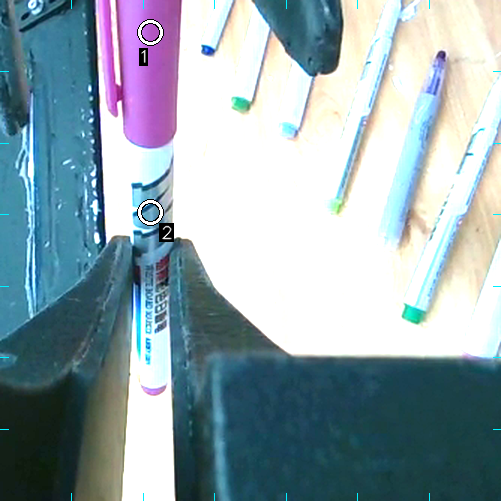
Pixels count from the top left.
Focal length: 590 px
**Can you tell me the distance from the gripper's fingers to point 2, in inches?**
1.0 inches

